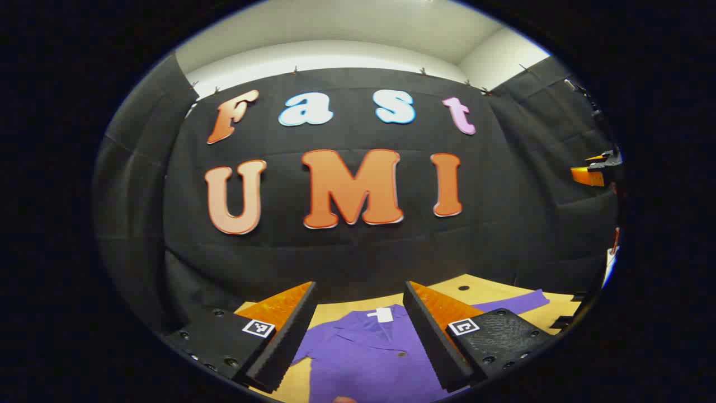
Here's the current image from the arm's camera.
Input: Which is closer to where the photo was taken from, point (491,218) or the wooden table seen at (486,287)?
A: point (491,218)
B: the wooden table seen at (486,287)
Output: B
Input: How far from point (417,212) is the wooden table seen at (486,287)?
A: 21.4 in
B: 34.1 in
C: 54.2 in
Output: A
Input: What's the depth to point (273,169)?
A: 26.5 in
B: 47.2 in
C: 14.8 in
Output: A
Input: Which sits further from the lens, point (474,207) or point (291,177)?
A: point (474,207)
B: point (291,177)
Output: A
